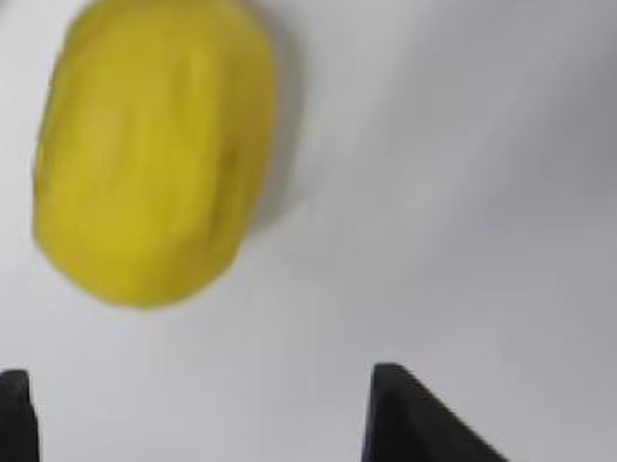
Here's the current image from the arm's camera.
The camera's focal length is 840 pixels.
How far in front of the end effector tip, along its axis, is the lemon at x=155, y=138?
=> About 6.0 cm along the axis.
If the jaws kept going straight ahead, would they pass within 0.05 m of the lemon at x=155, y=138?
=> Yes.
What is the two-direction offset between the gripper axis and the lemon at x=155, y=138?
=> It's 0.6 cm left and 2.4 cm up in the gripper's frame.
